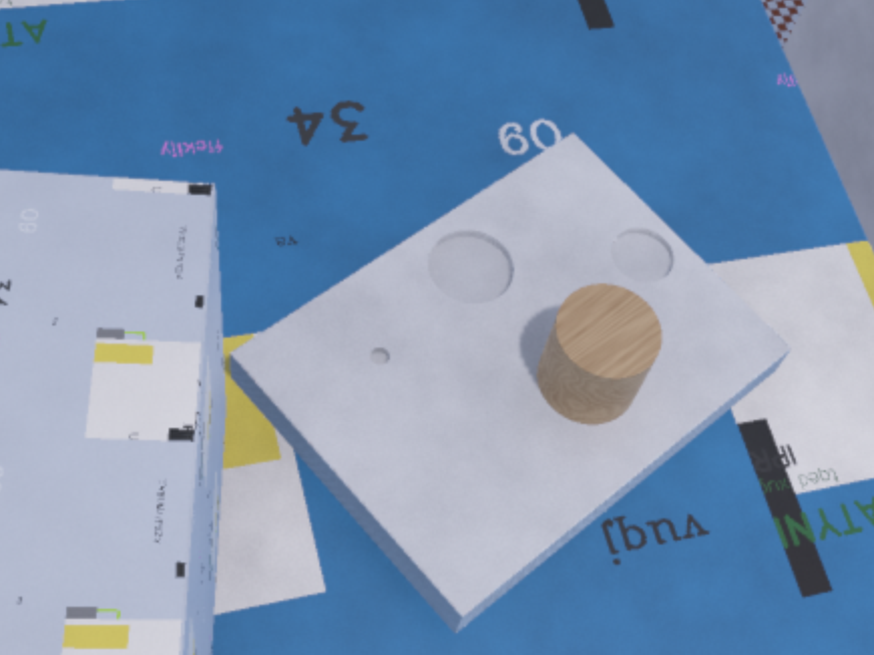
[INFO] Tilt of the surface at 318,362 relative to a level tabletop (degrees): 0°
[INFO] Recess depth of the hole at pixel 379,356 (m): 0.004 m
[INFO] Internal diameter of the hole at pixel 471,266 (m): 0.032 m
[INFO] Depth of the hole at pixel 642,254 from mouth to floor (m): 0.004 m
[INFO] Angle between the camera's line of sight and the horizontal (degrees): 59°
